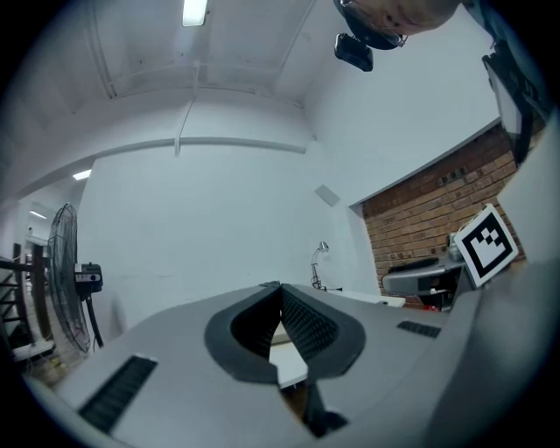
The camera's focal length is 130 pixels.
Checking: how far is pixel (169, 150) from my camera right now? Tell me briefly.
Maybe 82 cm.
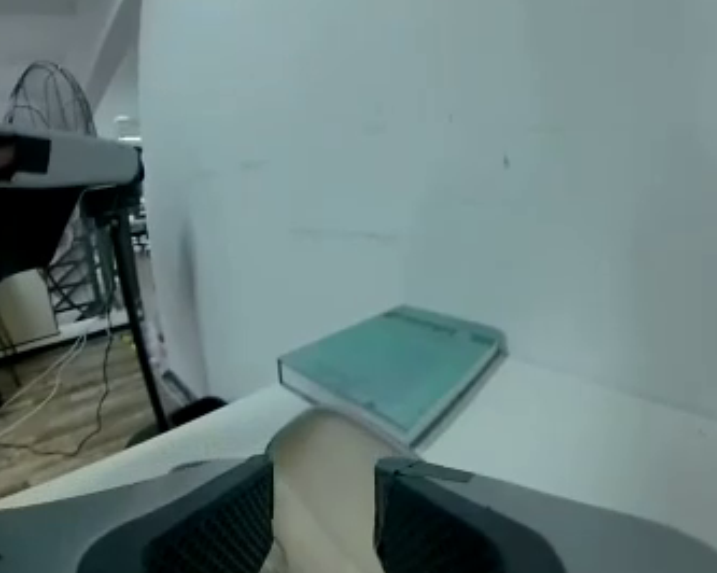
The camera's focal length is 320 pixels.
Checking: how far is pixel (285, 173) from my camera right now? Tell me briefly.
Maybe 64 cm.
